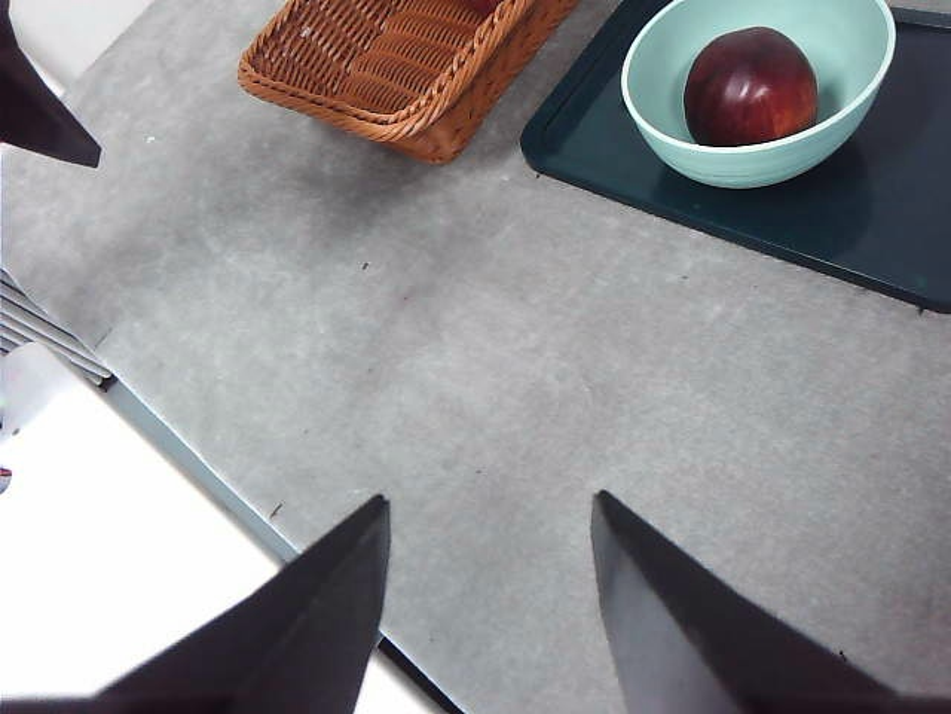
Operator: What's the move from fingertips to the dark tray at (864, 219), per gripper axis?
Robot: Go 17.7 cm to the right, 1.7 cm up and 21.5 cm forward.
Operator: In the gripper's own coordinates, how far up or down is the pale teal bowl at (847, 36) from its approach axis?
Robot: Around 9.8 cm up, I think.
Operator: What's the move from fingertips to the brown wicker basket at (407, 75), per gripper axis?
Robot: About 5.7 cm to the left, 8.5 cm up and 42.1 cm forward.
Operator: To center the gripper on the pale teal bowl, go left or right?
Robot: Confirmed: right.
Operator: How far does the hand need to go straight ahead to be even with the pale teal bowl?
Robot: About 25.4 cm, forward only.
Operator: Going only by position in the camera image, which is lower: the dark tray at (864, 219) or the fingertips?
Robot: The fingertips are lower in the camera image.
